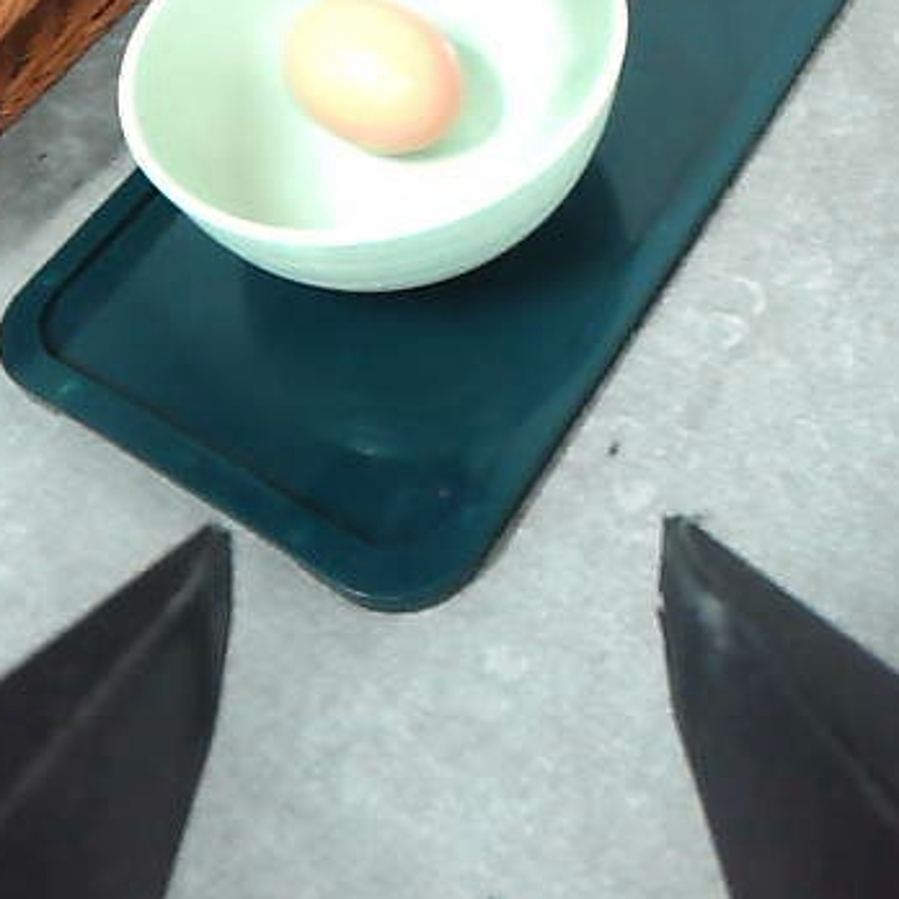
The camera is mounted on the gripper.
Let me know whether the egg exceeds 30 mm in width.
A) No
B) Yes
B
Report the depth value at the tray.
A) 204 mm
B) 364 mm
B
